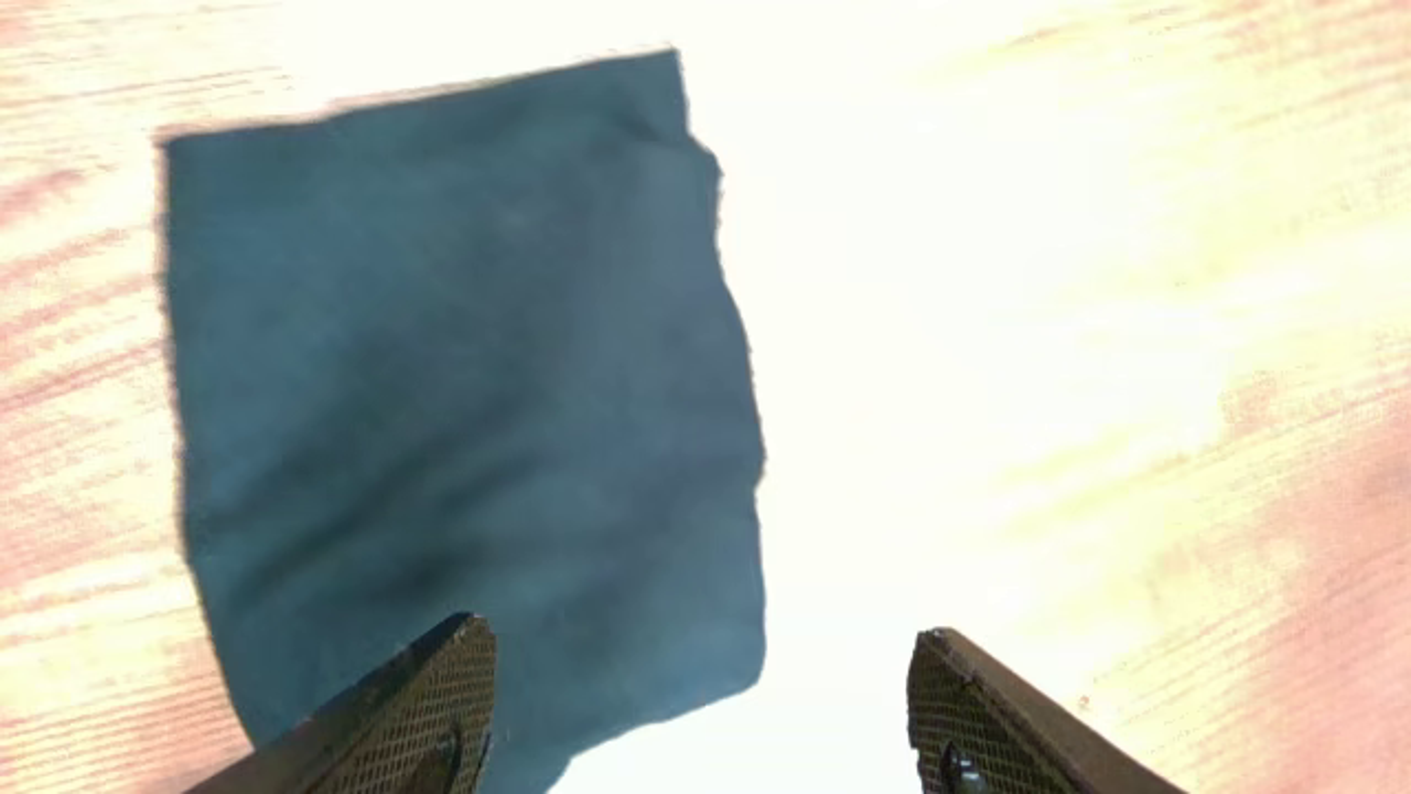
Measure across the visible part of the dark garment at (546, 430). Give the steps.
Real size ~ 16.2 cm
Opposite edges: (186, 489), (752, 397)
Size in pixels = sqrt((752 - 186)**2 + (489 - 397)**2) = 573 px
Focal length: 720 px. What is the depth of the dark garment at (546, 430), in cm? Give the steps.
Distance from the camera = focal length * real size / size in pixels = 720 * 16.2 / 573 = 20.4 cm
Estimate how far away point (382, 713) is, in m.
0.065
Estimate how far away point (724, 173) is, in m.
0.257
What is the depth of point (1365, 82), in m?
0.326
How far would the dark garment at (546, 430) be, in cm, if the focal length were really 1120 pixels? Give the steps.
Distance from the camera = focal length * real size / size in pixels = 1120 * 16.2 / 573 = 31.7 cm
